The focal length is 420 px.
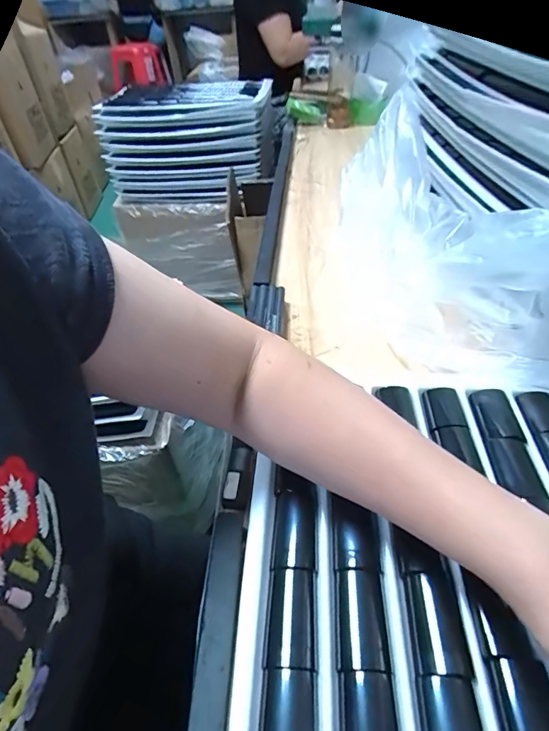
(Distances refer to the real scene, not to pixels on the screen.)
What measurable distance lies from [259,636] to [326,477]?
11.1 cm

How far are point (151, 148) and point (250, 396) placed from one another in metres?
1.305

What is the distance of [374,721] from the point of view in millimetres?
239

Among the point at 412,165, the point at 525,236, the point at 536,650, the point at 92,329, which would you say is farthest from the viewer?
the point at 412,165

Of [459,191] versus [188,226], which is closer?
[459,191]

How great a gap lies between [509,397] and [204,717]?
0.357 m

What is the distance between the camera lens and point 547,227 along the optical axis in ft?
1.062

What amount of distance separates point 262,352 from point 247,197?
935 mm

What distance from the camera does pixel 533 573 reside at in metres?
0.222

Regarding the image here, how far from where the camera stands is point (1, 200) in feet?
0.666

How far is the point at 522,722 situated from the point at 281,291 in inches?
17.22

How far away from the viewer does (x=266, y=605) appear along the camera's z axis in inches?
11.33

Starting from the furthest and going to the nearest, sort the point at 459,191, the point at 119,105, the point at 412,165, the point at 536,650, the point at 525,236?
the point at 119,105, the point at 412,165, the point at 459,191, the point at 525,236, the point at 536,650

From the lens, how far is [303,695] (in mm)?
249

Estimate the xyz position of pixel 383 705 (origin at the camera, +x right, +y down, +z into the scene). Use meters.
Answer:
(0.063, 0.196, 0.244)

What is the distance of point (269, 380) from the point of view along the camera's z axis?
0.299 m

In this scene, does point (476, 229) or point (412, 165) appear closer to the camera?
point (476, 229)

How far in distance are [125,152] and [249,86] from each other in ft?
1.533

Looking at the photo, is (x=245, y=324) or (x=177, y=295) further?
(x=245, y=324)

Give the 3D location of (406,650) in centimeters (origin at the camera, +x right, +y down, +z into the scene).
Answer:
(8.2, 17.7, 26.2)

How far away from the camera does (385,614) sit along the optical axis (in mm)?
276

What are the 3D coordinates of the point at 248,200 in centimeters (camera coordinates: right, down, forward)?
(-6.9, -43.9, 112.4)

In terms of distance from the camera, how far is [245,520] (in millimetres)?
337
